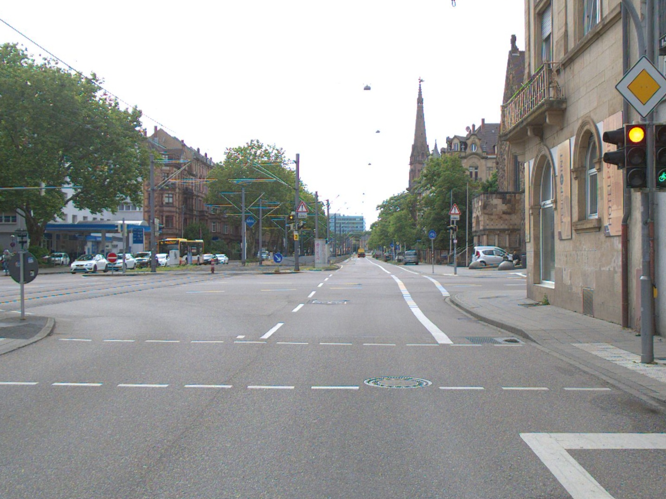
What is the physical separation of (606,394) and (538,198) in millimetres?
13824

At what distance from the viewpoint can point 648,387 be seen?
26.5 feet

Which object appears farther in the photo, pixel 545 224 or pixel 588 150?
pixel 545 224

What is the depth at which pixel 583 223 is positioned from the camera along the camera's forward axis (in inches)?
624

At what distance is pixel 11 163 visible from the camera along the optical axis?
68.2m

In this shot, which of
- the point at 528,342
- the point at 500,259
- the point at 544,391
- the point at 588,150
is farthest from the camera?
the point at 500,259

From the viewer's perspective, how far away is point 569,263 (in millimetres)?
17273

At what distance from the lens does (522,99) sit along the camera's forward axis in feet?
65.9

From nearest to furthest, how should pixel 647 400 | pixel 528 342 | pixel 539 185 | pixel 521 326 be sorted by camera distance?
pixel 647 400 → pixel 528 342 → pixel 521 326 → pixel 539 185

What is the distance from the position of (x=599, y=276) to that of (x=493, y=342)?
4056 mm

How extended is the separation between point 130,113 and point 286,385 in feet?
249

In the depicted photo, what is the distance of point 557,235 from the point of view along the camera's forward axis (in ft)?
60.2

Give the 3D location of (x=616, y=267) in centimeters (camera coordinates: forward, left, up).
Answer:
(1404, -543, -34)

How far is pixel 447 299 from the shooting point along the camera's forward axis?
2406cm

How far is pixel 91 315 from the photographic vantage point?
17.1 meters

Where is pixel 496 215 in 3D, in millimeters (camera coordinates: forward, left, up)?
(71399, -15824, 3121)

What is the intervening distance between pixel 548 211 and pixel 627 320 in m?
7.90

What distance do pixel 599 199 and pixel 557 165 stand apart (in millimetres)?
3270

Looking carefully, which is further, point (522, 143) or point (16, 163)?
point (16, 163)

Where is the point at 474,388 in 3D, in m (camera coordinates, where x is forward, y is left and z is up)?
(8.04, -1.54, -1.44)

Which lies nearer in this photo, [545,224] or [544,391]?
[544,391]

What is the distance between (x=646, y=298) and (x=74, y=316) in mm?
11937

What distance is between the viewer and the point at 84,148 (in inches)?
2935
